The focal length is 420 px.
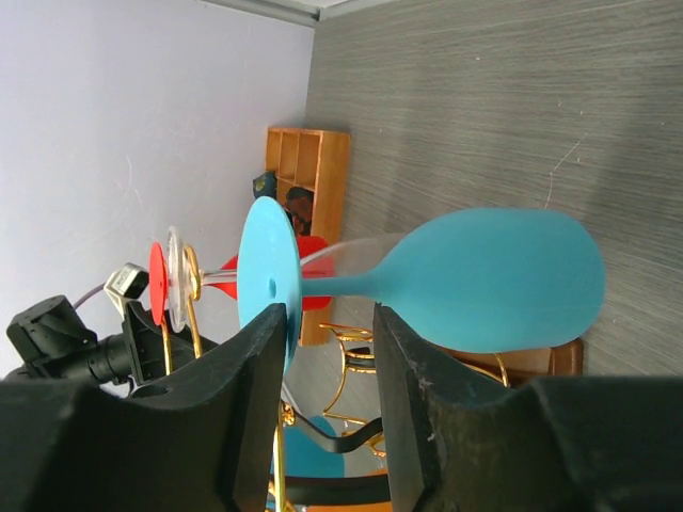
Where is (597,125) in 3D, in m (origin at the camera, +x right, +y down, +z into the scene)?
(0.190, -0.099, 0.302)

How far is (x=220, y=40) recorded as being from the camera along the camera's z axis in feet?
2.38

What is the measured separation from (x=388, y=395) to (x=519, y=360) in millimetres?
286

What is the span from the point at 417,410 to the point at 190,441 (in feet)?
0.12

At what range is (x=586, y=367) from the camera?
1.028 feet

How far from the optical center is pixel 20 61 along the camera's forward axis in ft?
2.04

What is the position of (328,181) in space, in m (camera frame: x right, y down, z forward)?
(-0.011, -0.118, 0.628)

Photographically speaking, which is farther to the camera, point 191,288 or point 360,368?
point 360,368

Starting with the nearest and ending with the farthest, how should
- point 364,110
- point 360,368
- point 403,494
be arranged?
point 403,494 → point 360,368 → point 364,110

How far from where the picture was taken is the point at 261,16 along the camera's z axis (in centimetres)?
74.0

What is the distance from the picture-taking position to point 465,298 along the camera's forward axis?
18.8cm

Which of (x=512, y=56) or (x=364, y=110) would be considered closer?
(x=512, y=56)

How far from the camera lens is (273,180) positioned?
77.5 cm

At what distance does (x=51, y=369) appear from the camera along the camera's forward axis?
50.1 cm

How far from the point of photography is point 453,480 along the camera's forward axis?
0.197 feet

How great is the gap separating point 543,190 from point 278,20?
2.043 feet

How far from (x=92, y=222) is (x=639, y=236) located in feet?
2.62

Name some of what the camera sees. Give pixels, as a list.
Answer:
- teal wine glass (491,280)
